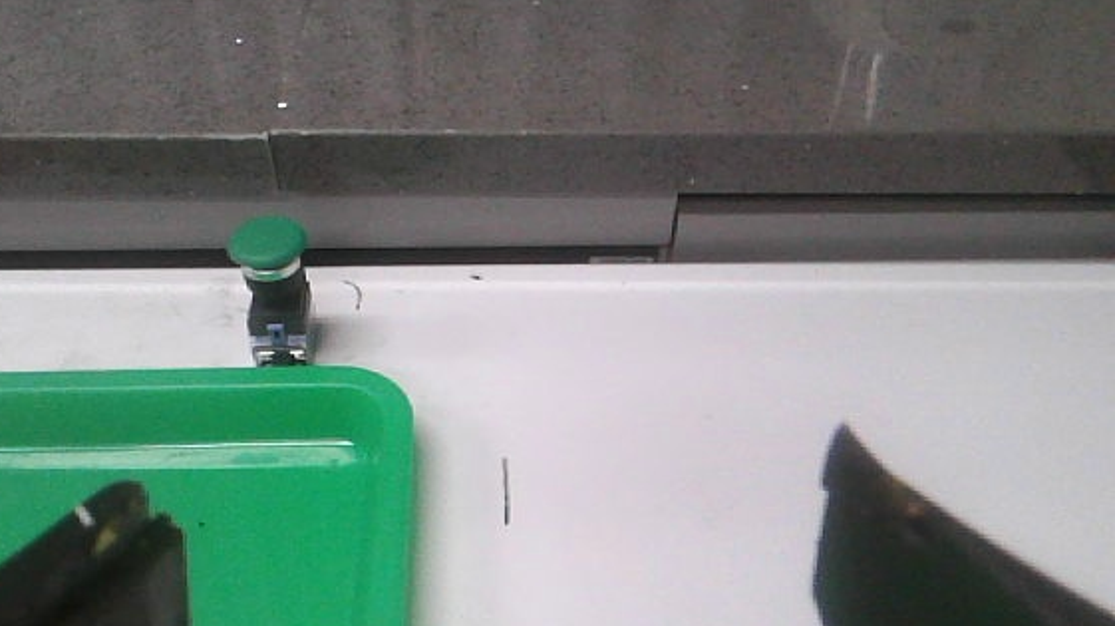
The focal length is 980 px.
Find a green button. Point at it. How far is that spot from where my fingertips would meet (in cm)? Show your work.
Where the fingertips would meet: at (497, 545), depth ≈ 11.7 cm
Green button: at (265, 241), depth ≈ 48.0 cm
Forward = object depth - fingertip depth = 48.0 - 11.7 = 36.3 cm
Right of the fingertips ≈ -10.5 cm
Down from the fingertips ≈ -4.9 cm
Distance = √(forward² + right² + down²) = √(36.3² + (-10.5)² + (-4.9)²) = 38.1 cm
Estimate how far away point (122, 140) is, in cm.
51.9
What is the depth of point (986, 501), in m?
0.45
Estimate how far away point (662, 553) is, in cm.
42.7
